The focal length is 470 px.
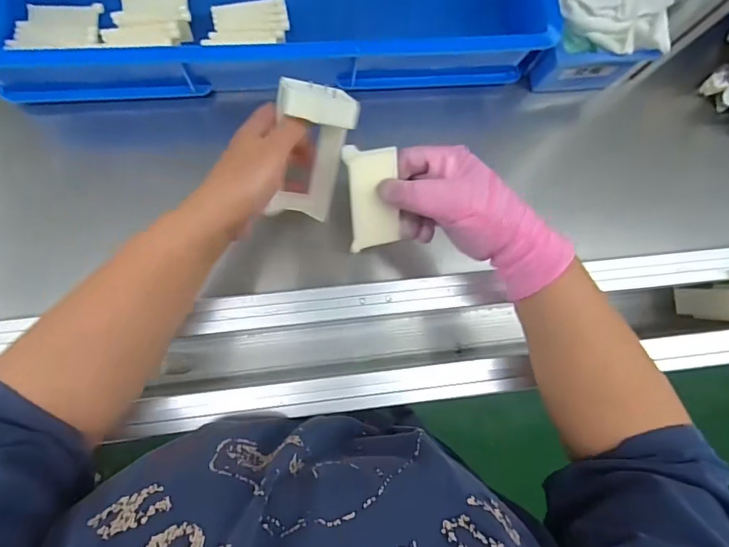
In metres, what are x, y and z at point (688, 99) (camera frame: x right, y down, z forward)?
(0.442, -0.237, 0.649)

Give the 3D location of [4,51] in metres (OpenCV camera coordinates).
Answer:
(-0.368, -0.227, 0.467)

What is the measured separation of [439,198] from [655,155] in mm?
551

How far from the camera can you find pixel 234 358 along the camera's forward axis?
0.509 m

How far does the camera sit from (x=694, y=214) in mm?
689

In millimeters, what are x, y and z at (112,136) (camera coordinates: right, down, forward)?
(-315, -171, 575)

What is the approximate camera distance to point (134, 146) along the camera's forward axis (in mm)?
592

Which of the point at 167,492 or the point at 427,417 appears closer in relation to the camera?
the point at 167,492

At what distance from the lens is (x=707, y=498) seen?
278 mm

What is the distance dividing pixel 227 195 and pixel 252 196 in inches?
0.66

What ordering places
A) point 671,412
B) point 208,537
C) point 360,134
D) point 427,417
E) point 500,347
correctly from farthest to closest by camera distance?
point 427,417
point 360,134
point 500,347
point 671,412
point 208,537

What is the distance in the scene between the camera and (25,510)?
213 mm

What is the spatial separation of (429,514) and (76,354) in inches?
8.72

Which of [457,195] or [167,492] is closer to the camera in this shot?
[167,492]

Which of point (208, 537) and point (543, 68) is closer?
point (208, 537)

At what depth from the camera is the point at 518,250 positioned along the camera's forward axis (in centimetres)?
33.0

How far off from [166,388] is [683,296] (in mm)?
560

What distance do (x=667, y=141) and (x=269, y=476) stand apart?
28.25 inches

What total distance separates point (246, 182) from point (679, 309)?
0.478 metres

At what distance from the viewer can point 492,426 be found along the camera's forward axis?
125.7cm

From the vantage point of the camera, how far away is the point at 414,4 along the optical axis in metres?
0.584

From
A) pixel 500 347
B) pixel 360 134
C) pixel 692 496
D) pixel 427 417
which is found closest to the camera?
pixel 692 496

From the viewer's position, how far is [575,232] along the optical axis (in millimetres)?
804
